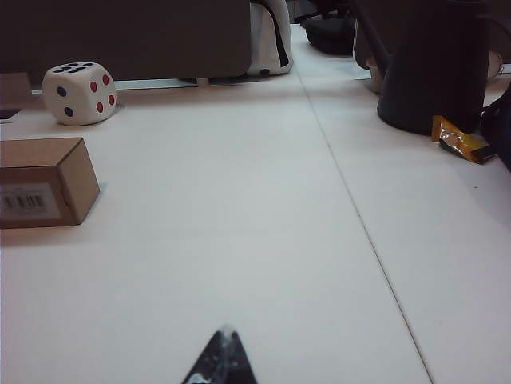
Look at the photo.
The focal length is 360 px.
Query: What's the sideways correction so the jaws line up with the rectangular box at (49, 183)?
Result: 19.2 centimetres to the left
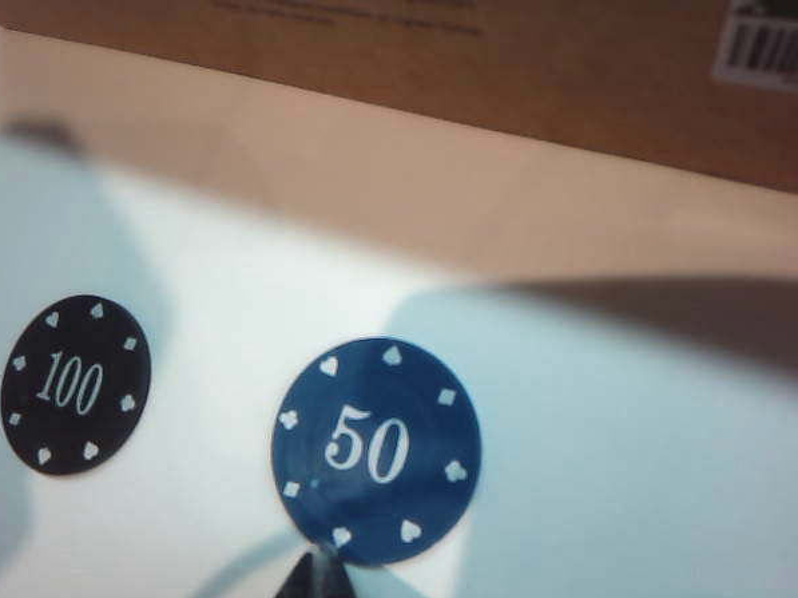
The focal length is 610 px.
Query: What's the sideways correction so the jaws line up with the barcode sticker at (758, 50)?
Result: 5.3 centimetres to the right
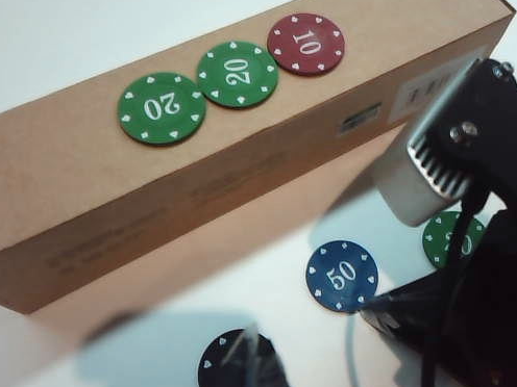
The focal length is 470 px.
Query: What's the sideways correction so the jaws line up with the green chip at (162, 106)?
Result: 5.4 centimetres to the left
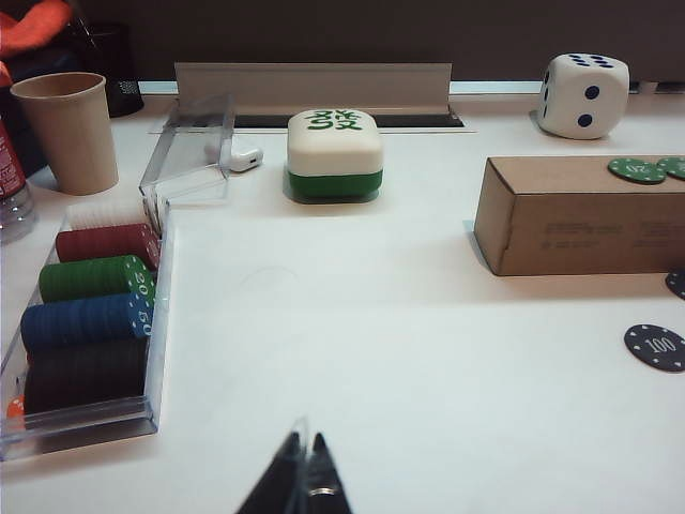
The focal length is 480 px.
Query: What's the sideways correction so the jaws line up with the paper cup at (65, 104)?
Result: 23.0 centimetres to the left
